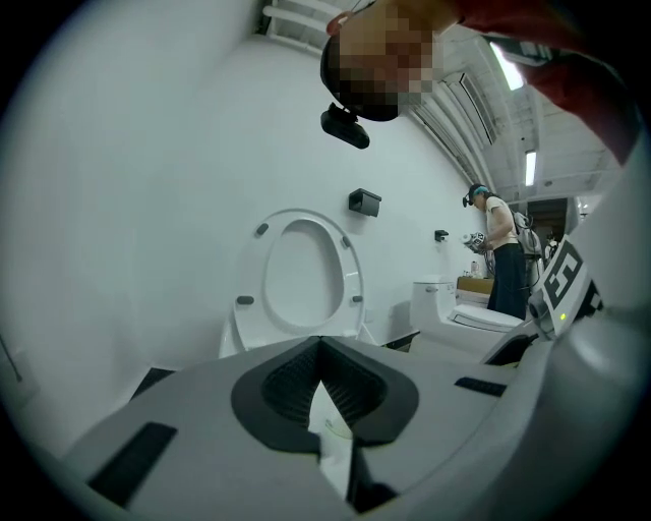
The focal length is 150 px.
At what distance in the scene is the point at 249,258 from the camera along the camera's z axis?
350mm

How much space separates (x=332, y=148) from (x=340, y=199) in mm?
344

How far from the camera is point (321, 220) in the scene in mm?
470

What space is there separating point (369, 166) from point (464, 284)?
6.507 ft

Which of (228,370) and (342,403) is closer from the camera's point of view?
(228,370)

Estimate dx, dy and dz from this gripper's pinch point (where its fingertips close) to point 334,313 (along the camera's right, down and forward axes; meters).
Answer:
(0.019, 0.095, 0.306)

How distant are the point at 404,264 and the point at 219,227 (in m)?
1.198

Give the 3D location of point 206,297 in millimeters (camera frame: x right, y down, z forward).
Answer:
(-499, 157, 552)

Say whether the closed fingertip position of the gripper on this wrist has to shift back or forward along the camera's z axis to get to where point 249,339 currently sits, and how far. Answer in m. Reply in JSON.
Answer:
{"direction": "forward", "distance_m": 0.201}

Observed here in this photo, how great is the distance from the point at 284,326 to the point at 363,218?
2.557 ft

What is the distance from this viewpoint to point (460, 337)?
60.1 cm

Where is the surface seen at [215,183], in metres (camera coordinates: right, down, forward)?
(-0.481, -0.340, 0.552)

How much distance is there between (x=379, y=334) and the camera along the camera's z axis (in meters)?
1.003

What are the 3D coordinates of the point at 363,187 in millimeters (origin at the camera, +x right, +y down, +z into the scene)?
(251, -469, 915)

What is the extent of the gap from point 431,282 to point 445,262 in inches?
38.80

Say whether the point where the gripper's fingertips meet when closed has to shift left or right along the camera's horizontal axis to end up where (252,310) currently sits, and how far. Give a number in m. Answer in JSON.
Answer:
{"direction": "left", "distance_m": 0.174}

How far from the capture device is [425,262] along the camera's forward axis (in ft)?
4.136

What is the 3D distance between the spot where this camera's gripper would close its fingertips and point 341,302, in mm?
330

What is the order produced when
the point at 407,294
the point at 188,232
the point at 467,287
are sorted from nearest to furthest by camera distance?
the point at 188,232, the point at 407,294, the point at 467,287

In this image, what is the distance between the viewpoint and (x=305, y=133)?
735 mm

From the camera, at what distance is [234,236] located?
0.601 m

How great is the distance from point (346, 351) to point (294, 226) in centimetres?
39.5

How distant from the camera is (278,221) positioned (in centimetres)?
40.5

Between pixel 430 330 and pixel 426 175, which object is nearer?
pixel 430 330

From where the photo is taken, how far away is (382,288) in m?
0.998

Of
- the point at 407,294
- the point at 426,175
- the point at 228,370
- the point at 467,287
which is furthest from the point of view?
the point at 467,287

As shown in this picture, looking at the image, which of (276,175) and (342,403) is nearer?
(342,403)
